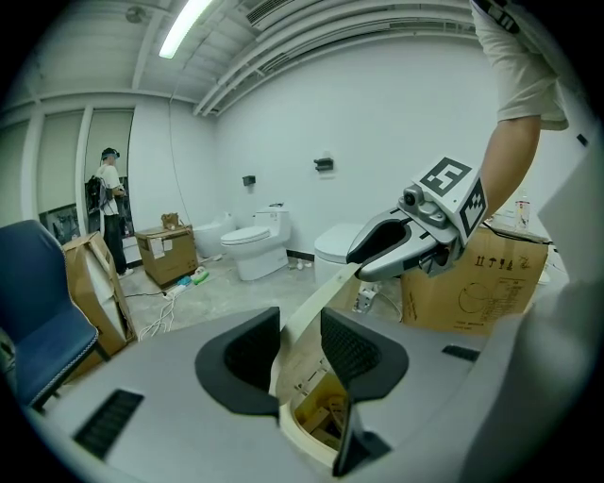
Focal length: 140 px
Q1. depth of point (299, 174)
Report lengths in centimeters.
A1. Approximately 163.8 cm.

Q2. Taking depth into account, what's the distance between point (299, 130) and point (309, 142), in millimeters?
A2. Approximately 224 mm.

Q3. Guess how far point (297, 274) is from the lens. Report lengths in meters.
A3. Approximately 1.527 m.

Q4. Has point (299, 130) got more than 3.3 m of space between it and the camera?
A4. No.

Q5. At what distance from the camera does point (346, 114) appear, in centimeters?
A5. Approximately 118.5 cm.

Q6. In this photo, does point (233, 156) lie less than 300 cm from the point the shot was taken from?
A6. Yes.

